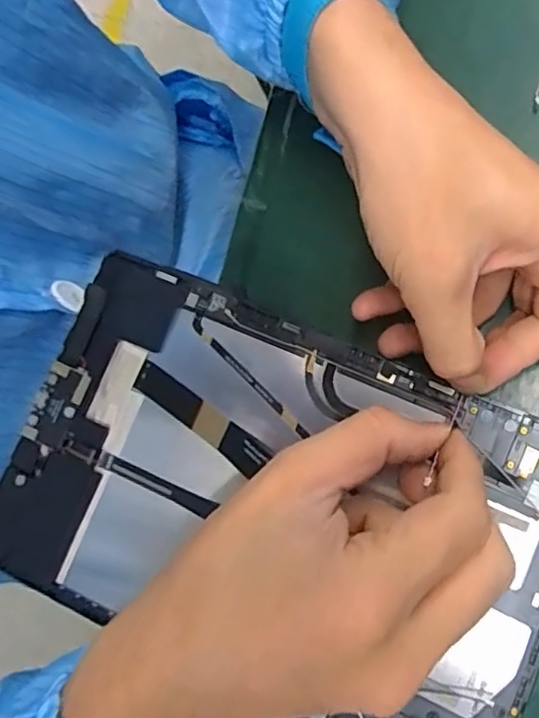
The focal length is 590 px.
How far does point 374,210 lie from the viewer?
0.193 m

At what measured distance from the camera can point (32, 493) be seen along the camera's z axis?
290mm

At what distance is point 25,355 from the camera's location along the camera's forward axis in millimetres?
298

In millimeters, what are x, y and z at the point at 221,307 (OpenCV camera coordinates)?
(-16, -23, 271)

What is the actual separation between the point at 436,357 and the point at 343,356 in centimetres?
5.4

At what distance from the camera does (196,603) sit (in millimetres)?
190

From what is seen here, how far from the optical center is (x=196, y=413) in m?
0.271

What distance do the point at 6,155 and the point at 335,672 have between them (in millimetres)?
234

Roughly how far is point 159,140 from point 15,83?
9.6 centimetres

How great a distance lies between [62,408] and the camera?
289mm

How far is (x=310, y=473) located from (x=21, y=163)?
184mm

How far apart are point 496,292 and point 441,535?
4.69 inches

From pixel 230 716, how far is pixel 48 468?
5.70 inches

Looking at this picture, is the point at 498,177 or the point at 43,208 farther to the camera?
the point at 43,208

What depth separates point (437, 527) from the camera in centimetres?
16.5

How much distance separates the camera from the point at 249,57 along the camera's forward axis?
0.814ft

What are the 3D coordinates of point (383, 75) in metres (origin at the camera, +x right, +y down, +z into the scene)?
(0.040, -0.094, 0.190)

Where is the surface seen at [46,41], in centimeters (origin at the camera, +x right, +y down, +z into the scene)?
(-9.2, -14.0, 28.1)

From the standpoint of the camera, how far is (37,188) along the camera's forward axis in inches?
11.18
